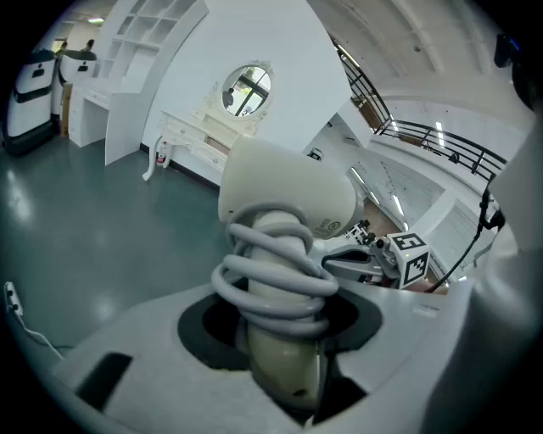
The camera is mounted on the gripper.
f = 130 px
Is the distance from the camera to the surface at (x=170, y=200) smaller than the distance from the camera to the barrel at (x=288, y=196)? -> no
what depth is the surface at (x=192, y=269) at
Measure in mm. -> Roughly 869 mm from the viewpoint.
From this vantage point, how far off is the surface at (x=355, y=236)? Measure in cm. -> Somewhere near 591.2 cm.
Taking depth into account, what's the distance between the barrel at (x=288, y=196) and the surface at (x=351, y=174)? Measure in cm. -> It comes to 609.2 cm.
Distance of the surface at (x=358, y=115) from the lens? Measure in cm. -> It's 218.4 cm away.
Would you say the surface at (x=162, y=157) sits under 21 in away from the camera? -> no
